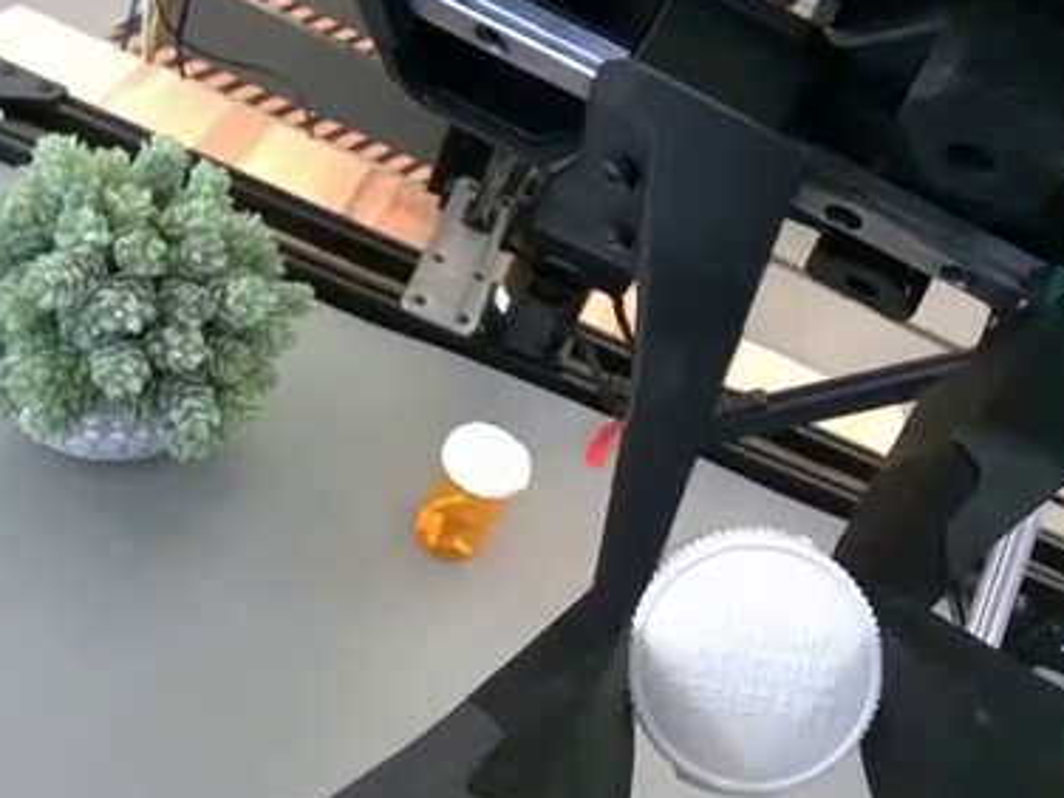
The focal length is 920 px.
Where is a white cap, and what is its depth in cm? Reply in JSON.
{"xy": [756, 663], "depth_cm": 9.3}
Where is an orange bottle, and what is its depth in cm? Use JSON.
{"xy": [468, 490], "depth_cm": 45.9}
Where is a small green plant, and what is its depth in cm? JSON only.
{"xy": [120, 304], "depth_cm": 35.0}
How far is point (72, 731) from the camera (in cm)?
35.1
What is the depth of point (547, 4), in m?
0.134
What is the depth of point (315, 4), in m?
2.512
